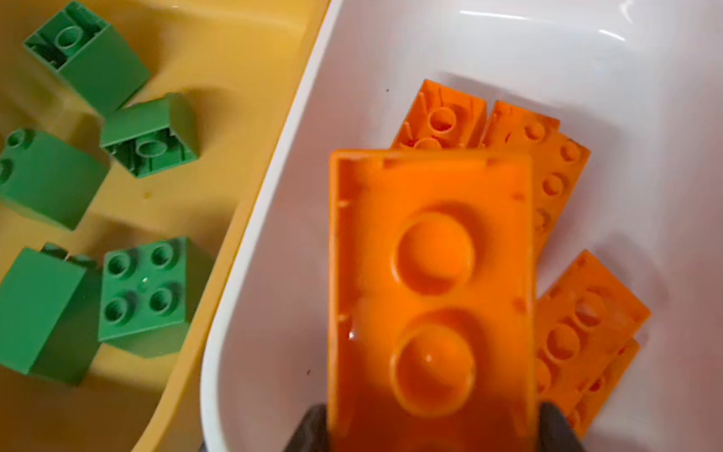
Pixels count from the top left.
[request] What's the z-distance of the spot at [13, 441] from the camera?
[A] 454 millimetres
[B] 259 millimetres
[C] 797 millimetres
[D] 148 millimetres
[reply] B
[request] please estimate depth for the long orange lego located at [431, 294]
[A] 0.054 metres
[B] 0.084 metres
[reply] B
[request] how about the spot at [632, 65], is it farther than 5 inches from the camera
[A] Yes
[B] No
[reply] A
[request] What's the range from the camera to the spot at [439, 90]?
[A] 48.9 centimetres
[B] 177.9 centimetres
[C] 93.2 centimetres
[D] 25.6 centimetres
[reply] D
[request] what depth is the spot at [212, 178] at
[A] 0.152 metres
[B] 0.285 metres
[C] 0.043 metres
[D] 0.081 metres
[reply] B
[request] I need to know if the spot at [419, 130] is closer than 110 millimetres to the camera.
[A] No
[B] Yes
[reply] A
